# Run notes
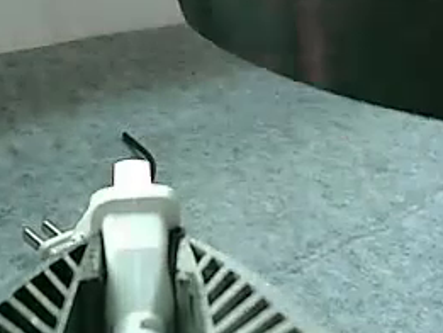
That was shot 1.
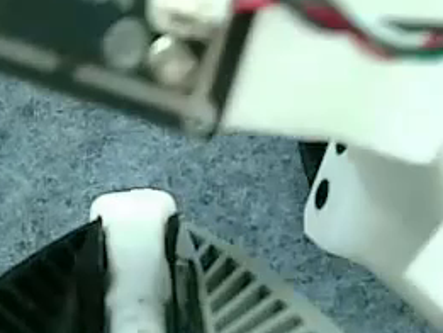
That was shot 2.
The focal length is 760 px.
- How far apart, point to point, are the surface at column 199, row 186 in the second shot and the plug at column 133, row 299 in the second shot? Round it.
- Around 7 centimeters.
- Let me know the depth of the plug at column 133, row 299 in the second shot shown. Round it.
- Around 12 centimeters.
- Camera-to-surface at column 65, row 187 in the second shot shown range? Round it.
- Its depth is about 19 centimeters.
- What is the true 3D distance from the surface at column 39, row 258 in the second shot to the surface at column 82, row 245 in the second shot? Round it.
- 1 centimeter or so.
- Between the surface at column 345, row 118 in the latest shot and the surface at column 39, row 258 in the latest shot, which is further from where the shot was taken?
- The surface at column 39, row 258 in the latest shot is the farther one.
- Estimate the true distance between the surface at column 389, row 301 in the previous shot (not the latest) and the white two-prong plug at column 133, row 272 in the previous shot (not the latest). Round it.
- approx 28 centimeters
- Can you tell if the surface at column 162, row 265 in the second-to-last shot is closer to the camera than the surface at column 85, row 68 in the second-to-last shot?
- yes
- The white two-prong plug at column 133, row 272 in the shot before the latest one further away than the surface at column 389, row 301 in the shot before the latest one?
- no
